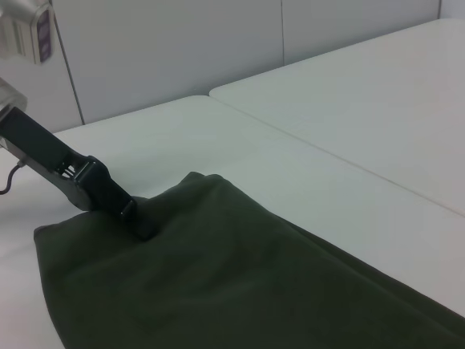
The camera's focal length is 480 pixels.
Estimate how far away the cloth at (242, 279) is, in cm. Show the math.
Real size ≈ 28.4 cm
Edge pixels: (42, 279), (391, 279)
Apparent size = 391 − 42 = 349 px
Distance = focal length × real size ÷ apparent size = 480 × 28.4 ÷ 349 = 39.1 cm
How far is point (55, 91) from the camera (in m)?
0.71
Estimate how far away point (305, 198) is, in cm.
48.5
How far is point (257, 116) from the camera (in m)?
0.69
